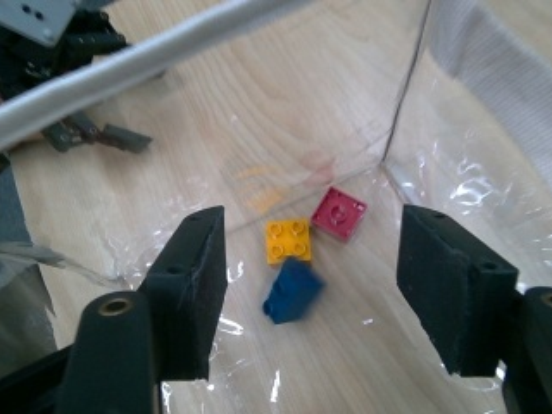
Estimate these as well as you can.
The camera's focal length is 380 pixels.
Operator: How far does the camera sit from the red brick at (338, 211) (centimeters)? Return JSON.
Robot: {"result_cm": 28.3}
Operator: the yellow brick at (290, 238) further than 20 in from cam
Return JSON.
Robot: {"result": false}
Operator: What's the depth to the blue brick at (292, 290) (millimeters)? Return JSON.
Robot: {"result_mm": 256}
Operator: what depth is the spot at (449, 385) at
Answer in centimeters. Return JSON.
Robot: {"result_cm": 24.0}
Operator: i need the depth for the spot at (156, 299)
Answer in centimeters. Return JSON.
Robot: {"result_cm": 7.1}
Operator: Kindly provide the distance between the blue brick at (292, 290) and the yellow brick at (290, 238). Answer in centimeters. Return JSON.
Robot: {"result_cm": 3.7}
